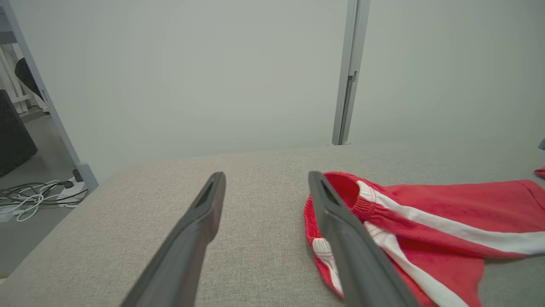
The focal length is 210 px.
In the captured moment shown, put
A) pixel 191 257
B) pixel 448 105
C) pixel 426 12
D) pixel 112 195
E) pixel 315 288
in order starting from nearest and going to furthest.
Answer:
pixel 191 257 < pixel 315 288 < pixel 112 195 < pixel 426 12 < pixel 448 105

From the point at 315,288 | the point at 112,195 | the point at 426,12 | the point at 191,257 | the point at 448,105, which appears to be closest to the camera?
the point at 191,257

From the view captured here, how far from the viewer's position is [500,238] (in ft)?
0.698

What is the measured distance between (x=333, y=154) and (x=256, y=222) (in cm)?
25.3

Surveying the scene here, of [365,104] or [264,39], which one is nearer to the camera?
[264,39]

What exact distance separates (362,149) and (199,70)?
0.548 m

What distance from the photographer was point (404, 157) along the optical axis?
43.2 cm

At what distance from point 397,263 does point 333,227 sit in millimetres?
167

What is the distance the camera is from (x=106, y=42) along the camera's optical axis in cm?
60.0

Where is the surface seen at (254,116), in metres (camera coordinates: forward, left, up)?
(0.750, 0.061, 0.167)

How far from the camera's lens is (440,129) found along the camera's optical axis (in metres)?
0.841

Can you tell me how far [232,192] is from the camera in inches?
13.67

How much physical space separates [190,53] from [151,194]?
0.483 meters

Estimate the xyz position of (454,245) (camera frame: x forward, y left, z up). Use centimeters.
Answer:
(20.3, -18.4, -8.4)

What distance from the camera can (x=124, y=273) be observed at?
0.751 ft

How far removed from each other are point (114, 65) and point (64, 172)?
40.75 inches

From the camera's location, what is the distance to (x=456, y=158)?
419mm

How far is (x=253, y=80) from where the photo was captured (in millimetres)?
693

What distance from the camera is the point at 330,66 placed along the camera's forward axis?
691mm

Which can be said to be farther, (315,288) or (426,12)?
(426,12)

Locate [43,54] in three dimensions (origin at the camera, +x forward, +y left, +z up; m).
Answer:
(0.590, 0.694, 0.330)

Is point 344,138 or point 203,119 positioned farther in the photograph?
point 344,138

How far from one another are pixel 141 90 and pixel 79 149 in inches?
14.03
